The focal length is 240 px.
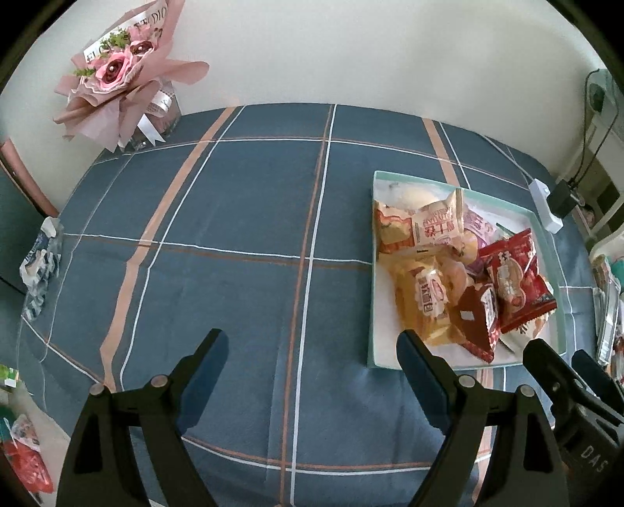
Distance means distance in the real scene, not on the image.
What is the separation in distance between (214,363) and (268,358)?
127 millimetres

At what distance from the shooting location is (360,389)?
0.640 feet

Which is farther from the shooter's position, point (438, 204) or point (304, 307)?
point (304, 307)

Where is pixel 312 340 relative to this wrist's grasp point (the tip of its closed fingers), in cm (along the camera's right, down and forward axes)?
(0.2, 3.3, 8.7)

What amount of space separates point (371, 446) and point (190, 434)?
173mm

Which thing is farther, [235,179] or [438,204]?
[235,179]

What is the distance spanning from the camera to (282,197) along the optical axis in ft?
0.970

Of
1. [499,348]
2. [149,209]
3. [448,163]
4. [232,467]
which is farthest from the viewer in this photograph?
[448,163]

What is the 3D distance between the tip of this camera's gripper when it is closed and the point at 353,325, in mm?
103

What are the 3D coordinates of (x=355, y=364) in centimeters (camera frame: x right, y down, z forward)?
(4.1, 8.9, 20.6)

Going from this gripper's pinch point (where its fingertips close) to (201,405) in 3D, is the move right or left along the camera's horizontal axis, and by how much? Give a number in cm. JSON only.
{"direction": "left", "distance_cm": 4.0}

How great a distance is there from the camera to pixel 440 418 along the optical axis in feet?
0.198

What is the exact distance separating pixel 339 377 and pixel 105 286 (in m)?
0.326

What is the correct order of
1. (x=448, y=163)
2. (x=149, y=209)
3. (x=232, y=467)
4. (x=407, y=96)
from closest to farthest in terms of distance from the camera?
1. (x=232, y=467)
2. (x=149, y=209)
3. (x=448, y=163)
4. (x=407, y=96)

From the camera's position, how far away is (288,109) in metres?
0.410

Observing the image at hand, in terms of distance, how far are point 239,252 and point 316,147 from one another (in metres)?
0.213

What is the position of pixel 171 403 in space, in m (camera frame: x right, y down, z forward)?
(-0.046, 0.045, 0.060)

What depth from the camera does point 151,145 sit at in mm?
388

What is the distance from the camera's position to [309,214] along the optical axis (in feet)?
0.926

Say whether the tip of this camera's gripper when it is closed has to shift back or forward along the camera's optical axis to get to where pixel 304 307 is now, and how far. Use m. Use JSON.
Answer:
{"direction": "forward", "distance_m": 0.101}

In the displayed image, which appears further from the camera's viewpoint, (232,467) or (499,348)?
(499,348)

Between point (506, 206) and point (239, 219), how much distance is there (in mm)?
392

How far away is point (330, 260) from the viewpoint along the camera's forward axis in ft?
0.834

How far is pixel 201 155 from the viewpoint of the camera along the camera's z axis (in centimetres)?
35.0

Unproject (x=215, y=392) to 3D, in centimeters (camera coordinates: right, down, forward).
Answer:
(-9.0, 11.9, 19.4)

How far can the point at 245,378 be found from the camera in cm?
20.1
